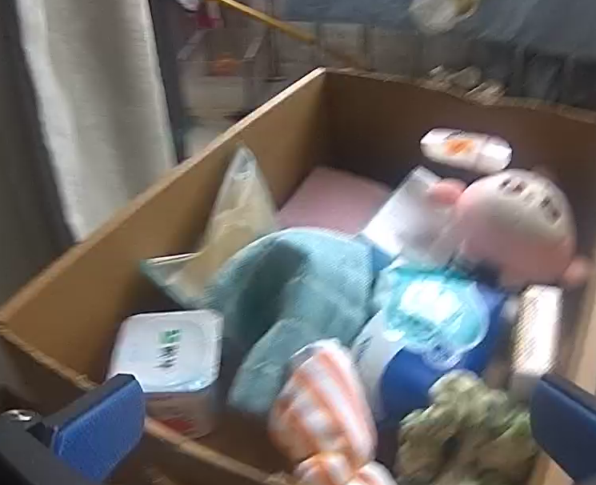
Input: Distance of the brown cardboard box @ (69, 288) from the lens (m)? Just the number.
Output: 0.329
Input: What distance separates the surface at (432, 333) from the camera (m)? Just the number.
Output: 0.343
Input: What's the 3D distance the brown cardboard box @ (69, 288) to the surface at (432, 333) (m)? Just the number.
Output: 0.212
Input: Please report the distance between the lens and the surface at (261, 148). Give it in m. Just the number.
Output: 0.473
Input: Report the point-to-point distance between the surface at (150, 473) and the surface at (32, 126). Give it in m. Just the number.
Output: 0.513
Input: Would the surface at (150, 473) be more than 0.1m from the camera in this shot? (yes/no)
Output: yes
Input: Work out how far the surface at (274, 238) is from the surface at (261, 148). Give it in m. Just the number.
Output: 0.129
